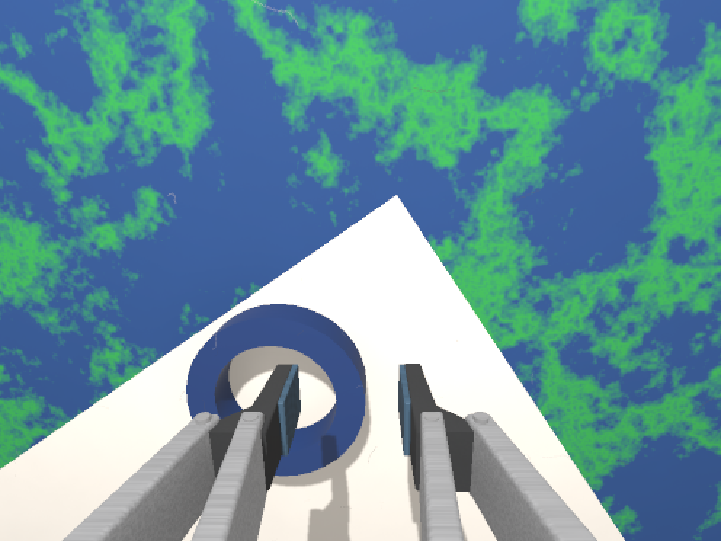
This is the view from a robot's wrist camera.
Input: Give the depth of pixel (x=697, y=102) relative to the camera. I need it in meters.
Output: Approximately 0.210m.
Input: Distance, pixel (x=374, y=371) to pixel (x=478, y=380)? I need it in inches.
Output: Approximately 2.7in.
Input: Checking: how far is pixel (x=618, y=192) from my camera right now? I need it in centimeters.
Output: Approximately 22.4cm.
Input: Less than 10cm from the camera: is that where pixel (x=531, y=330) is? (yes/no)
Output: No.
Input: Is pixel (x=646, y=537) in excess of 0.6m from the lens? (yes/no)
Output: No.
